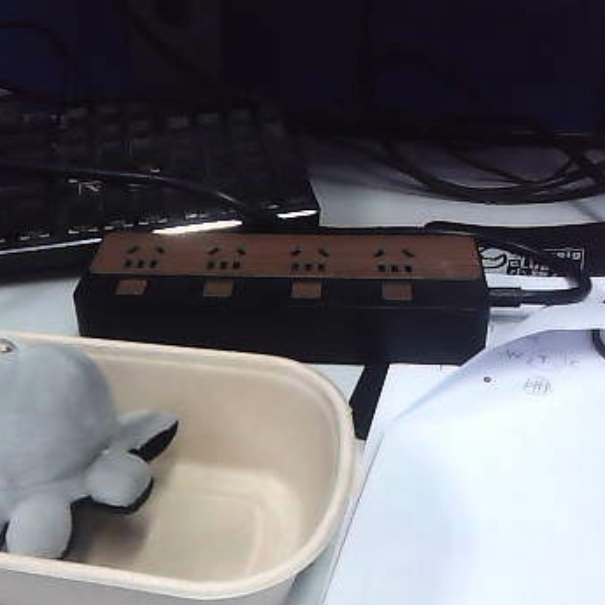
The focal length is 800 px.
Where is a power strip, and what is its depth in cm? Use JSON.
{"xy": [321, 297], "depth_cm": 36.8}
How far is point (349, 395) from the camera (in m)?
0.362
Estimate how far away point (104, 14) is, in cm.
58.6
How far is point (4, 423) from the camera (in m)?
0.248
